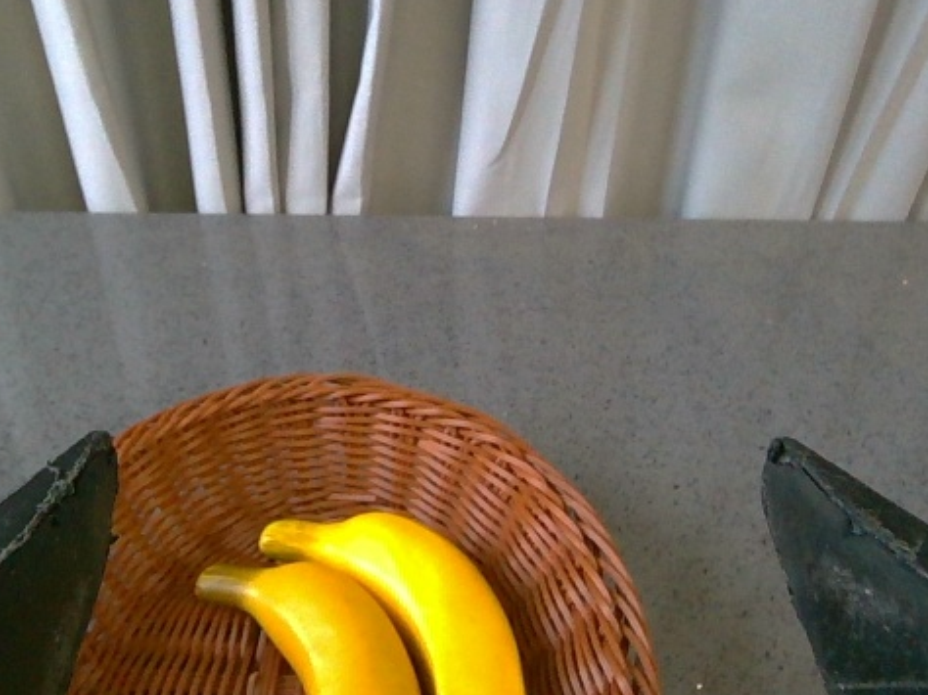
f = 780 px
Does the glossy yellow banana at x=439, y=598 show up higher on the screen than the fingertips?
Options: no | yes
no
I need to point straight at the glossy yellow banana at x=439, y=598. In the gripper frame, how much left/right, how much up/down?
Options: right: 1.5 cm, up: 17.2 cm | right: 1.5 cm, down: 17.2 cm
right: 1.5 cm, down: 17.2 cm
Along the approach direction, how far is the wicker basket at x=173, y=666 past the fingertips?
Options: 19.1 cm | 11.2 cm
11.2 cm
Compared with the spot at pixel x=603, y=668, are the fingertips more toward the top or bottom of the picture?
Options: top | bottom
top
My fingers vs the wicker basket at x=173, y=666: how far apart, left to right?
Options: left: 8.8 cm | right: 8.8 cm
left: 8.8 cm
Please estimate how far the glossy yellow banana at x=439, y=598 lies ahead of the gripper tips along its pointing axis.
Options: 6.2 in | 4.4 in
4.4 in
